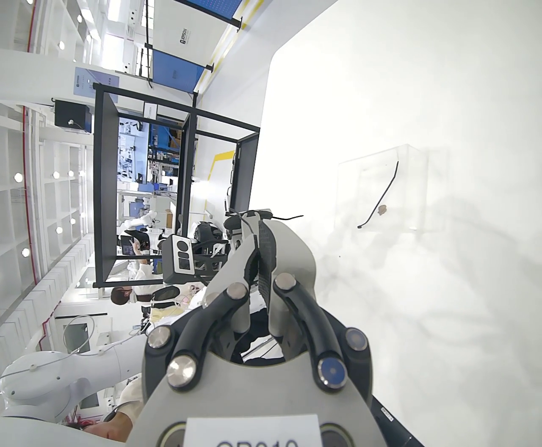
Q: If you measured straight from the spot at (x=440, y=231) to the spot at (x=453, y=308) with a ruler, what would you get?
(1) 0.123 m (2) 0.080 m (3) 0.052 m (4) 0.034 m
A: 2
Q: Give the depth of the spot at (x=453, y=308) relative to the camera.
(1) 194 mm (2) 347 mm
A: 1
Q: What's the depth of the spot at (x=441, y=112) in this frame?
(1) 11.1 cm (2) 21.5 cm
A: 2
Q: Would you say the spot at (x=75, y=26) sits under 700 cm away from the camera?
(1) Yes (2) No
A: 1
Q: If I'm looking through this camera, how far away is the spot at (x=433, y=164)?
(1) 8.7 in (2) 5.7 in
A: 1
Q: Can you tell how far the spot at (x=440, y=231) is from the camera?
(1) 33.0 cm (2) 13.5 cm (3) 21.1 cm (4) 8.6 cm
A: 3
